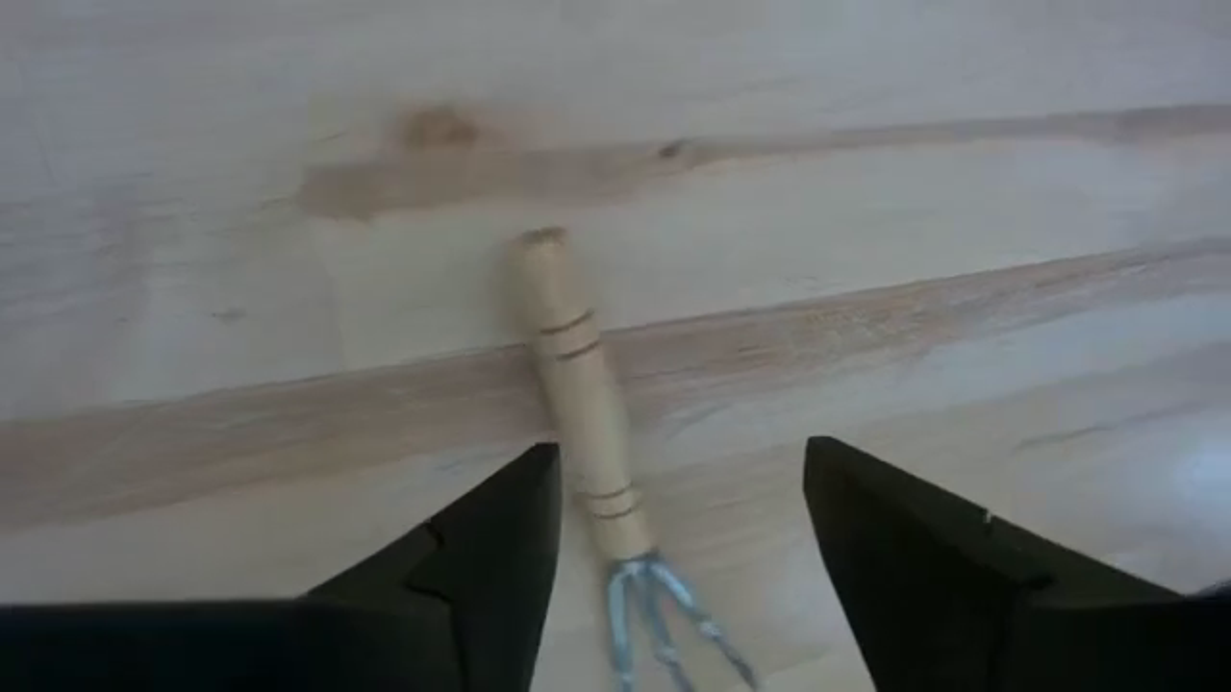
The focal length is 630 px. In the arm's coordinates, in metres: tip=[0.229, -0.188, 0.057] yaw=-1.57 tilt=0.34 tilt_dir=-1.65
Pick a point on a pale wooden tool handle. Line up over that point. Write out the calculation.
Pale wooden tool handle: at (579, 383)
Where the gripper would land: (572, 333)
Offset right in the picture ≈ 0.001 m
Offset up in the picture ≈ -0.015 m
Picture right, in the arm's axes = (cos(yaw), sin(yaw)) = (cos(-1.57), sin(-1.57)) = (0.001, -1.000)
Picture up, in the arm's axes = (-sin(yaw), cos(yaw)) = (1.000, 0.001)
Move = offset right × picture right + offset up × picture up = 0.001 × (0.001, -1.000) + (-0.015) × (1.000, 0.001) = (-0.015, -0.001) m
Target = tip + move = (0.229, -0.188) + (-0.015, -0.001) = (0.214, -0.189) m
Length of the move = √((-0.015)² + (-0.001)²) = 0.015 m
Lined up to begin with (within 0.02 m)? 0.015 < 0.02, so yes
